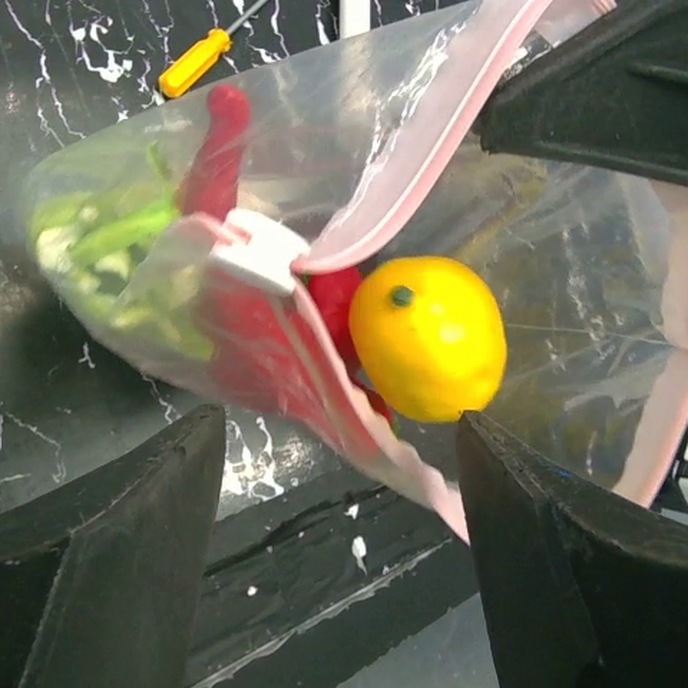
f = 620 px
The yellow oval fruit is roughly 4.8 centimetres across.
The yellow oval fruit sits 19.1 centimetres from the camera.
